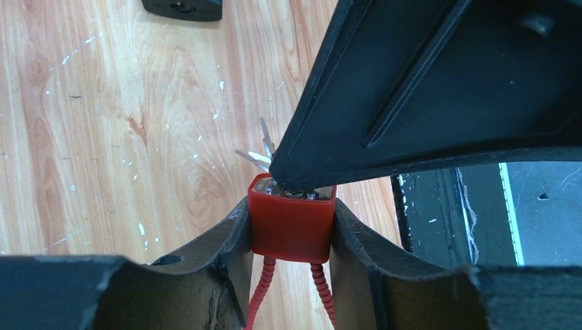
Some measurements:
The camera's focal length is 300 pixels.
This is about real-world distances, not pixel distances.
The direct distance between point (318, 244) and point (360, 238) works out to 24 millimeters.
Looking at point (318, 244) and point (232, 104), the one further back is point (232, 104).
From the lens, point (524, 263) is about 305 millimeters away.
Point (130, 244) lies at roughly 214 millimeters from the camera.
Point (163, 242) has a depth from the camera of 220 millimeters.
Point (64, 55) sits 211 millimeters from the camera.
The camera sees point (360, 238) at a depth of 93 millimeters.
